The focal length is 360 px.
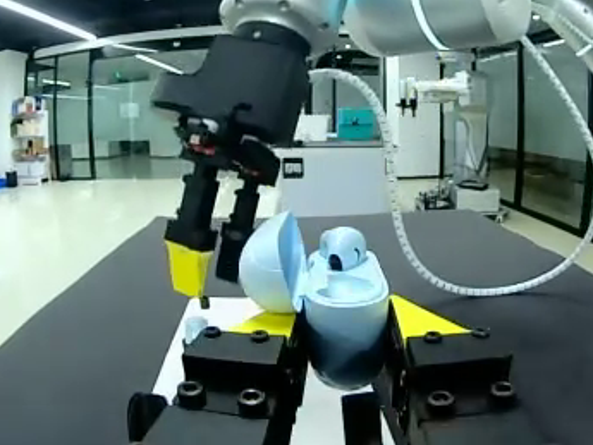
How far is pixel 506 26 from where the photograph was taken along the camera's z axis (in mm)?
224

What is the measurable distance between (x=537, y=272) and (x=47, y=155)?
560.0cm

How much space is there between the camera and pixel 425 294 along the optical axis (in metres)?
0.382

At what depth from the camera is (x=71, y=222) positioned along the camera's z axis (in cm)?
282.6

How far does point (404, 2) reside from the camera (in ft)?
0.830

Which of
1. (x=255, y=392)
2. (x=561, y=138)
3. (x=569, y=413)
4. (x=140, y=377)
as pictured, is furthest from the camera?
(x=561, y=138)

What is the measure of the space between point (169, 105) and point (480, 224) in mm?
580

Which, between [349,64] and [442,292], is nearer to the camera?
[442,292]

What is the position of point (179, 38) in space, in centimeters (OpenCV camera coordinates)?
(-170.6, -242.0, 434.6)

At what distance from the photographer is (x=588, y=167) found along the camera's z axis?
2.111 meters

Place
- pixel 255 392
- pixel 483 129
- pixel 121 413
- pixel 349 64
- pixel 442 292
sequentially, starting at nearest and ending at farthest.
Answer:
1. pixel 255 392
2. pixel 121 413
3. pixel 442 292
4. pixel 483 129
5. pixel 349 64

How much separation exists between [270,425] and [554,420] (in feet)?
0.681

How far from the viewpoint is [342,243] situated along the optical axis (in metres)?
0.129

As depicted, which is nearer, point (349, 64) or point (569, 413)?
point (569, 413)

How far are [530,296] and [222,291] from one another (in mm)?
349

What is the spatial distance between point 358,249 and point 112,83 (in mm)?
5399

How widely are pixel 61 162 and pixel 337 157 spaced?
4.383 metres

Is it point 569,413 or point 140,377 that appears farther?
point 140,377

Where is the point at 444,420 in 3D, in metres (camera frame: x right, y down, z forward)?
(0.032, 0.049, 0.072)

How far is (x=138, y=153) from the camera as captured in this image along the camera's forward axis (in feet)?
15.284

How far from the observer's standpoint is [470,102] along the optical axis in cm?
270.9

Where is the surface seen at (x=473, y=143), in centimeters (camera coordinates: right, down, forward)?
(154.3, -66.9, 284.5)

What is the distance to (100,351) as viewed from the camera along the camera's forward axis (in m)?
0.284
